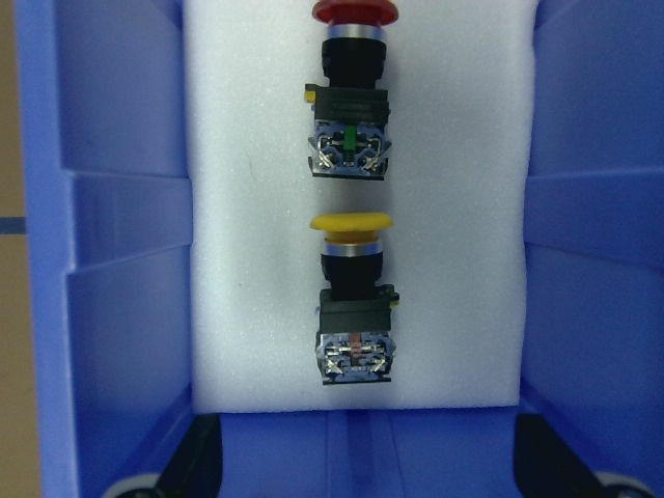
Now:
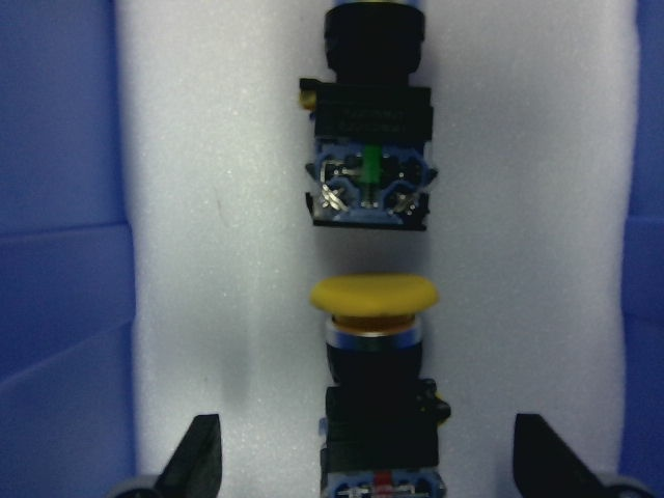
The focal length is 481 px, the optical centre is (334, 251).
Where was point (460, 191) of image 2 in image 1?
[412, 158]
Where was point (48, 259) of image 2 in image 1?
[153, 191]
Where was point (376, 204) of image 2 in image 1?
[352, 163]
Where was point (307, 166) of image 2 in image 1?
[309, 139]
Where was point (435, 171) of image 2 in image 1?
[390, 142]
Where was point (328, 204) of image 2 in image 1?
[322, 163]
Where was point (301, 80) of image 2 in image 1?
[306, 84]
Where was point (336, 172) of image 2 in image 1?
[328, 143]
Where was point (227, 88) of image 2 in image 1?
[257, 88]
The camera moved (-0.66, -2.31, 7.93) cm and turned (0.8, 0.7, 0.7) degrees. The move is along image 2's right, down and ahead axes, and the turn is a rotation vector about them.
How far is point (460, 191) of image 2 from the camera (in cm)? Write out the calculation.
Same point in image 1: (412, 158)
Lens distortion: small
Corrected for the turn = (412, 158) rotated by (-0.8, -0.7, -0.7) degrees = (405, 164)
Disparity in x = 405 - 460 = -55 px
Pixels from centre = 405 - 334 = 71 px
Depth = (focal length × move right - pixels from centre × move ahead) / disparity = (481 × (-0.66) - 71 × 7.93) / (-55) = (-317.46 - 563.03) / (-55) = -880.49 / (-55) = 16.0 cm
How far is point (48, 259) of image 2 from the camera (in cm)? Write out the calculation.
Same point in image 1: (153, 191)
Lens distortion: small
Corrected for the turn = (153, 191) rotated by (-0.8, -0.7, -0.7) degrees = (146, 200)
Disparity in x = 146 - 48 = 98 px
Pixels from centre = 146 - 334 = -188 px
Depth = (focal length × move right - pixels from centre × move ahead) / disparity = (481 × (-0.66) - (-188) × 7.93) / 98 = (-317.46 - (-1490.84)) / 98 = 1173.38 / 98 = 12.0 cm
